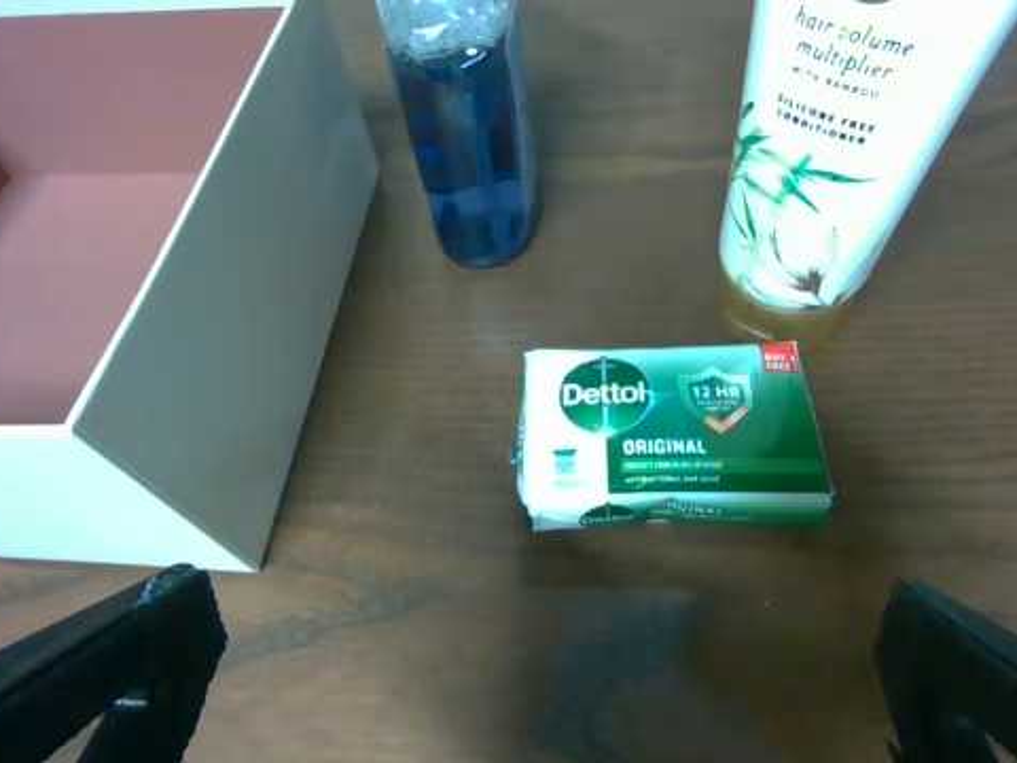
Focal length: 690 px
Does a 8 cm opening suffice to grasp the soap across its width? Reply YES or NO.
YES
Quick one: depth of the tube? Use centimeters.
16.8
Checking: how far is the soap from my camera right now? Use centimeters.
19.3
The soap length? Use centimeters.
8.5
